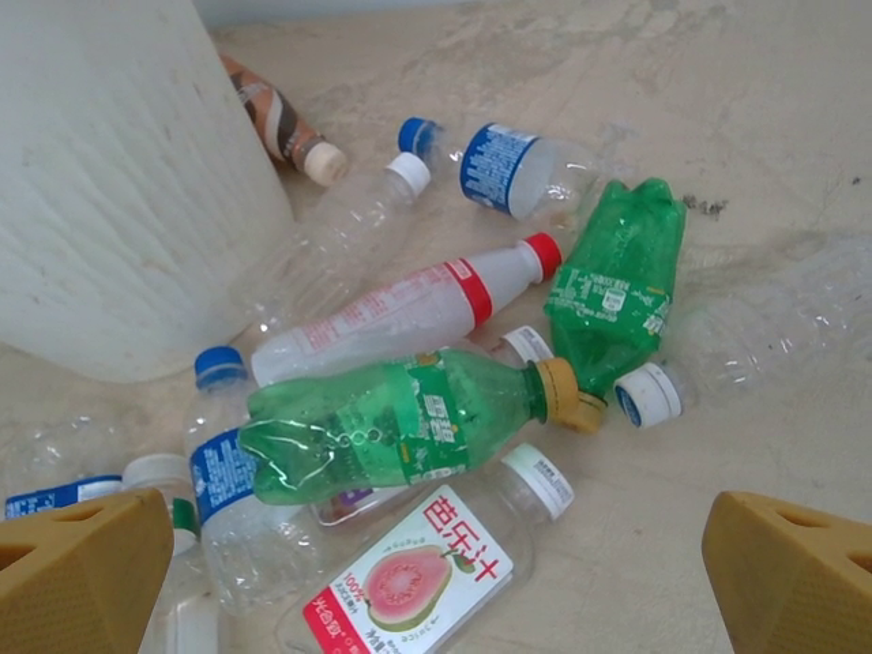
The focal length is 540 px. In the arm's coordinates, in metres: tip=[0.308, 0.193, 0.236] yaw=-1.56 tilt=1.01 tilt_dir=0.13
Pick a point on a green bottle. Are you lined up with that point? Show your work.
Green bottle: at (609, 299)
Where the gripper would land if lowered vertically: (514, 596)
Error right in the picture ≈ 0.068 m
Error up in the picture ≈ 0.152 m
Picture right, in the arm's axes = (cos(yaw), sin(yaw)) = (cos(-1.56), sin(-1.56)) = (0.011, -1.000)
Picture up, in the arm's axes = (-sin(yaw), cos(yaw)) = (1.000, 0.011)
Move = error right · picture right + error up · picture up = 0.068 · (0.011, -1.000) + 0.152 · (1.000, 0.011) = (0.153, -0.066) m
New position = tip + move = (0.308, 0.193) + (0.153, -0.066) = (0.461, 0.127) m
Distance to move = √(0.153² + (-0.066)²) = 0.167 m
Lined up (within 0.02 m)? 0.167 ≥ 0.02, so no
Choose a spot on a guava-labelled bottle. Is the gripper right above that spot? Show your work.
Guava-labelled bottle: at (406, 593)
Where the gripper would land if lowered vertically: (514, 596)
Error right in the picture ≈ -0.047 m
Error up in the picture ≈ 0.000 m
Picture right, in the arm's axes = (cos(yaw), sin(yaw)) = (cos(-1.56), sin(-1.56)) = (0.011, -1.000)
Picture up, in the arm's axes = (-sin(yaw), cos(yaw)) = (1.000, 0.011)
Move = error right · picture right + error up · picture up = -0.047 · (0.011, -1.000) + 0.000 · (1.000, 0.011) = (-0.001, 0.047) m
New position = tip + move = (0.308, 0.193) + (-0.001, 0.047) = (0.307, 0.240) m
Distance to move = √((-0.001)² + 0.047²) = 0.047 m
Lined up (within 0.02 m)? 0.047 ≥ 0.02, so no
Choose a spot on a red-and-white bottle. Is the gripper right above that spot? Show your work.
Red-and-white bottle: at (418, 314)
Where the gripper would land if lowered vertically: (514, 596)
Error right in the picture ≈ -0.042 m
Error up in the picture ≈ 0.146 m
Picture right, in the arm's axes = (cos(yaw), sin(yaw)) = (cos(-1.56), sin(-1.56)) = (0.011, -1.000)
Picture up, in the arm's axes = (-sin(yaw), cos(yaw)) = (1.000, 0.011)
Move = error right · picture right + error up · picture up = -0.042 · (0.011, -1.000) + 0.146 · (1.000, 0.011) = (0.146, 0.044) m
New position = tip + move = (0.308, 0.193) + (0.146, 0.044) = (0.454, 0.237) m
Distance to move = √(0.146² + 0.044²) = 0.152 m
Lined up (within 0.02 m)? 0.152 ≥ 0.02, so no
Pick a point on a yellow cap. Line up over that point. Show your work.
Yellow cap: at (555, 371)
Where the gripper would land if lowered vertically: (514, 596)
Error right in the picture ≈ 0.031 m
Error up in the picture ≈ 0.094 m
Picture right, in the arm's axes = (cos(yaw), sin(yaw)) = (cos(-1.56), sin(-1.56)) = (0.011, -1.000)
Picture up, in the arm's axes = (-sin(yaw), cos(yaw)) = (1.000, 0.011)
Move = error right · picture right + error up · picture up = 0.031 · (0.011, -1.000) + 0.094 · (1.000, 0.011) = (0.094, -0.030) m
New position = tip + move = (0.308, 0.193) + (0.094, -0.030) = (0.402, 0.163) m
Distance to move = √(0.094² + (-0.030)²) = 0.099 m
Lined up before moving (within 0.02 m)? 0.099 ≥ 0.02, so no
